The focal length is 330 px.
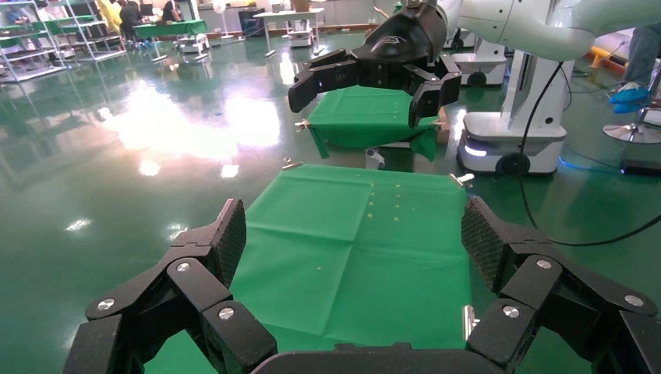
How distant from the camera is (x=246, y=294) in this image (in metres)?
0.566

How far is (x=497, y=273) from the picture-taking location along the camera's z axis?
0.407 feet
